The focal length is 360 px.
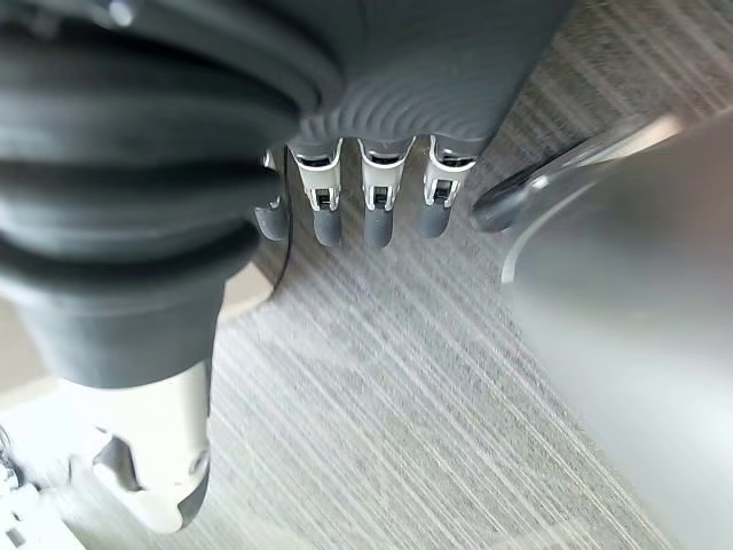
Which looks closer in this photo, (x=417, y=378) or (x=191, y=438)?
(x=191, y=438)

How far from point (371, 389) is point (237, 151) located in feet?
2.421

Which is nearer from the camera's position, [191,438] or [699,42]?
[191,438]

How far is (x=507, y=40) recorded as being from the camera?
0.228 ft

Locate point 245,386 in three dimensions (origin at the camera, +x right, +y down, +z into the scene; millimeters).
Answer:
(-254, 228, 890)

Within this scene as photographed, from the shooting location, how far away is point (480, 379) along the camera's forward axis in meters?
0.670

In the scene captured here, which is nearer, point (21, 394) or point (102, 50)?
point (102, 50)

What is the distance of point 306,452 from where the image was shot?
874 millimetres

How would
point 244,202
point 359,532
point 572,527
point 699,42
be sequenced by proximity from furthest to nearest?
1. point 359,532
2. point 572,527
3. point 699,42
4. point 244,202

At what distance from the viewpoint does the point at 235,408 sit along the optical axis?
0.923 meters

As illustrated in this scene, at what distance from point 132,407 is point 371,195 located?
144 millimetres

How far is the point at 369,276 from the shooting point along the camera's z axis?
69.5cm

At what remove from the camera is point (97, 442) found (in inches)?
2.46

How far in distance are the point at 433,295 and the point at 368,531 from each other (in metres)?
0.612

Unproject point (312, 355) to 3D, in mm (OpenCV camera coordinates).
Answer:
(-81, 136, 794)

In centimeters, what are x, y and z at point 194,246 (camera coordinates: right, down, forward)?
(-2.5, -0.8, 5.8)

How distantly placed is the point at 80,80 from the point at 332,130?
0.064 metres

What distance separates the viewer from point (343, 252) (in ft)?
2.302

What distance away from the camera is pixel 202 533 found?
1.120m

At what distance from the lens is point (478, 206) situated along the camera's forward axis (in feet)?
1.945

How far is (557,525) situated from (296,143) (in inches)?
33.90

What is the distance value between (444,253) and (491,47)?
580 mm

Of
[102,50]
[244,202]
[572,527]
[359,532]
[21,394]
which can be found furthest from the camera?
[359,532]
